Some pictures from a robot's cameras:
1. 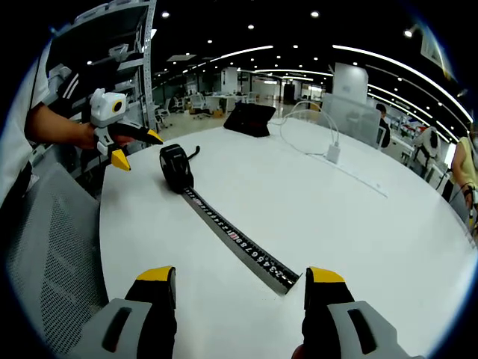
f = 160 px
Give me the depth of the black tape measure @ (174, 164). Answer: ~10.6 in
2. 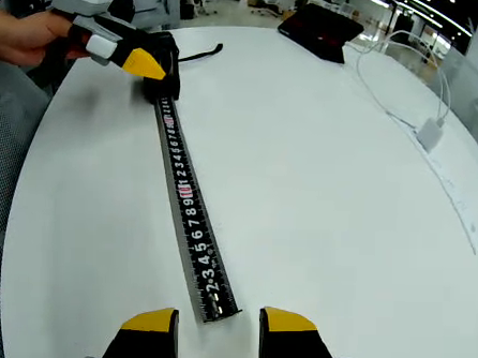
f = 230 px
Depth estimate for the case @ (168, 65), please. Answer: ~9.3 in
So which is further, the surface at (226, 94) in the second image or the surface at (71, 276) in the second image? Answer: the surface at (226, 94) in the second image
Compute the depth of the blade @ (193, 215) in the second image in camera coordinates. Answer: ~6.7 in
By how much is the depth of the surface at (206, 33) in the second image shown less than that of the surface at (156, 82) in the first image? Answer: 143.4 in
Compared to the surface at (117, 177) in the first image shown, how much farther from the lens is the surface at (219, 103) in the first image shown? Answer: ~158.2 in
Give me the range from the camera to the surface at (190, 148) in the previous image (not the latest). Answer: ~18.9 in
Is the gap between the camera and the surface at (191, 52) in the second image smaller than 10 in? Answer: nope
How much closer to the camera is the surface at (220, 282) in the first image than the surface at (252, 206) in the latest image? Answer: 1.3 in
